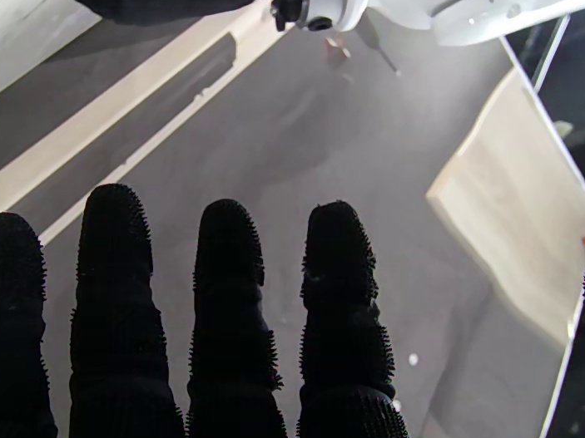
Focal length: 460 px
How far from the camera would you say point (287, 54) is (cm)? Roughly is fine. about 77 cm
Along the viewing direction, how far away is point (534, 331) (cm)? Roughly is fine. about 115 cm
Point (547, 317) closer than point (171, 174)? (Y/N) N
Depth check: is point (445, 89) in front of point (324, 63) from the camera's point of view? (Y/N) N
